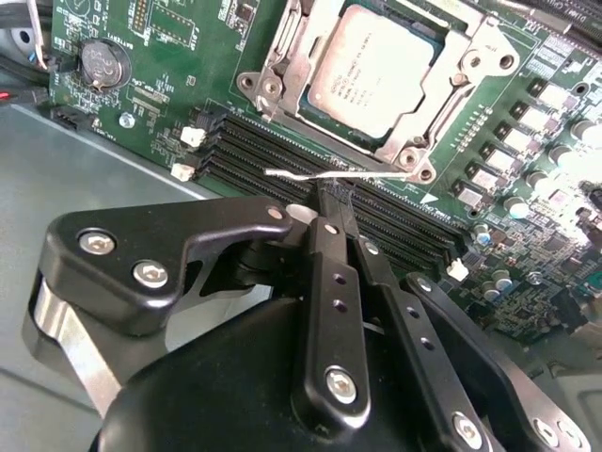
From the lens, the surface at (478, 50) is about 143 mm away.
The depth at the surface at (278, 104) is 167 mm.
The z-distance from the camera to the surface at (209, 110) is 182 mm.
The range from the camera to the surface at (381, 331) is 95 mm.
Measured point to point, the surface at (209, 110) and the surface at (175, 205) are 101 mm apart.
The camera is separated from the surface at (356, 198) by 189 mm.
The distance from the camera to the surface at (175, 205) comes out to 96 mm.
